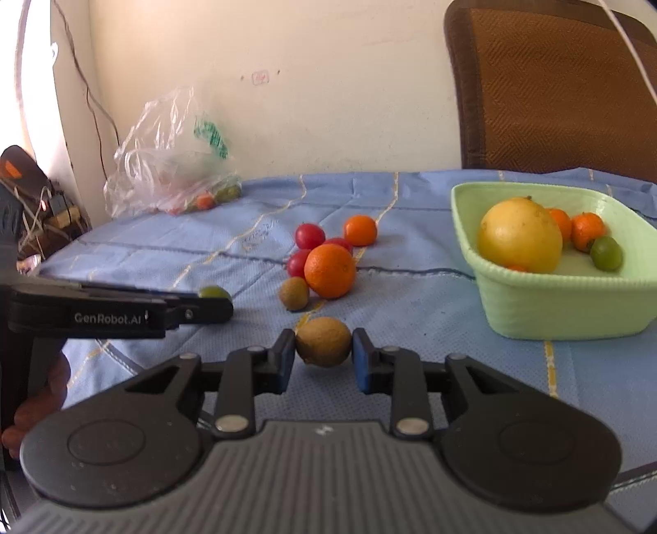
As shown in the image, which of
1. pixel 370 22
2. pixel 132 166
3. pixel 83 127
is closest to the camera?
pixel 370 22

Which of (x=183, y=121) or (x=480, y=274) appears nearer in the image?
(x=480, y=274)

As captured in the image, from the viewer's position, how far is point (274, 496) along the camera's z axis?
0.037m

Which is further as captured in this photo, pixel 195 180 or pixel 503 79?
pixel 195 180

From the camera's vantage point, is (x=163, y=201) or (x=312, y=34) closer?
(x=312, y=34)

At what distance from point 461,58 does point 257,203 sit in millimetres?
381

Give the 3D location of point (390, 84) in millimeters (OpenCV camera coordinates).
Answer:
(103, -266, 393)

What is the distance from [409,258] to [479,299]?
7.9 centimetres

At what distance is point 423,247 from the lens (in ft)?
0.876

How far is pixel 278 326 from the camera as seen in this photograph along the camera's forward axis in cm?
20.7

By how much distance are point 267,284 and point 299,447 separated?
0.214 meters

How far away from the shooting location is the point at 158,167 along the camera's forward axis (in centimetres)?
45.5

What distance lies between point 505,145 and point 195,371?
1.454 ft

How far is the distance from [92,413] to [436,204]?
1.323 ft

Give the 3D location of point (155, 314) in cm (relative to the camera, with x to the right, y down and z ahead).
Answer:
(-8.0, 2.5, 13.2)

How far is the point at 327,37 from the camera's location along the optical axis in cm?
38.5

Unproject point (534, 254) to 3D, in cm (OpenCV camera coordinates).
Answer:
(13.3, -0.6, 15.7)

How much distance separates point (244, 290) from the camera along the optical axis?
0.254 m

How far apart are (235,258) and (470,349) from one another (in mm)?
239

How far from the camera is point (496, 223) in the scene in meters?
0.177

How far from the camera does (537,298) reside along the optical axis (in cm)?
12.3

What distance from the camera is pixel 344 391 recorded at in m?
0.151

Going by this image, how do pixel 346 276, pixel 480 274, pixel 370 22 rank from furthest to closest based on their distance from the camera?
pixel 370 22 → pixel 346 276 → pixel 480 274
